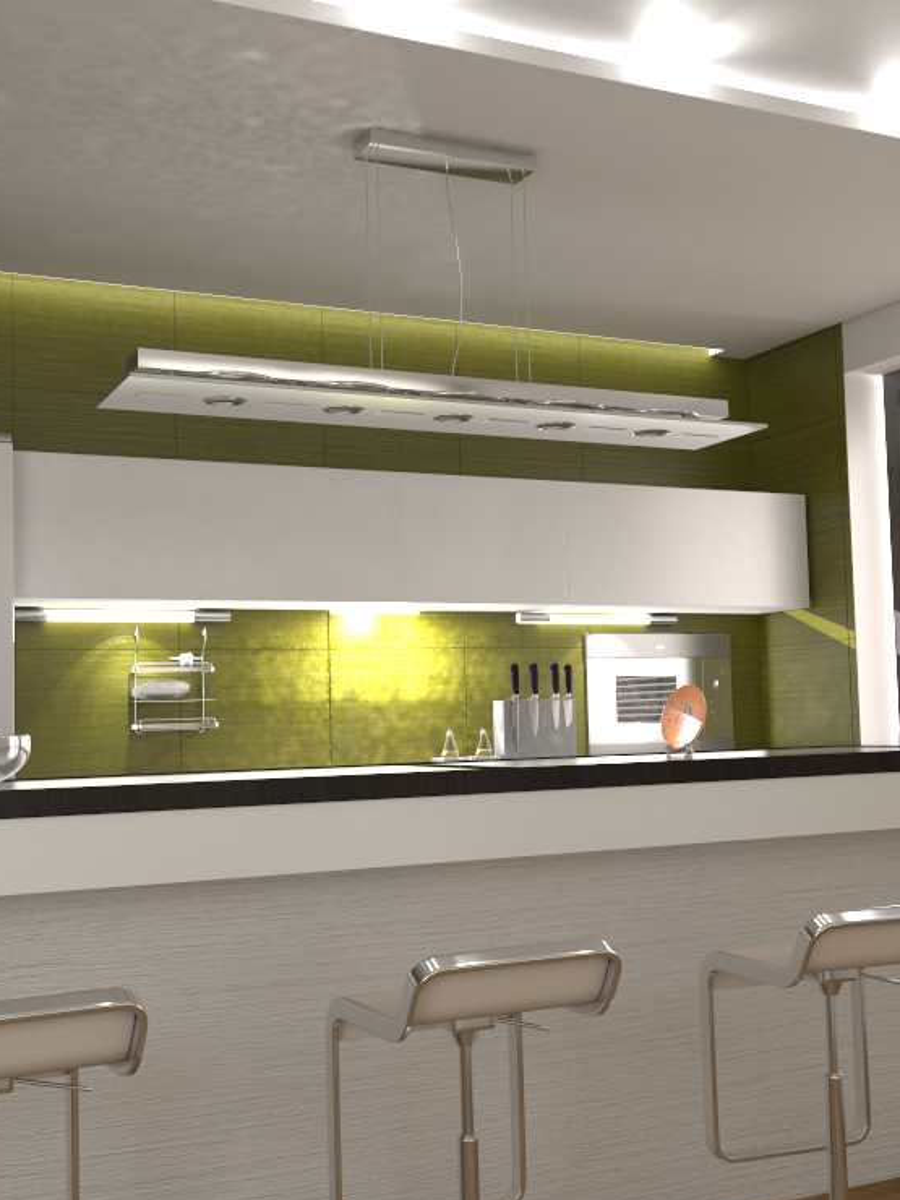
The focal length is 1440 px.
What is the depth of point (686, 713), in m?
3.948
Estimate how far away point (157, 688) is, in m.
4.557
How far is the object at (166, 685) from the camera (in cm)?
458.4
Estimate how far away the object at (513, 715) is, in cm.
506.4
